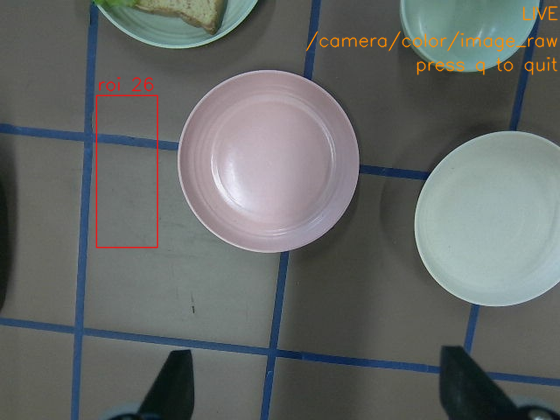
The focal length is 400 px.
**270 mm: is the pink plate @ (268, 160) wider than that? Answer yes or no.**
no

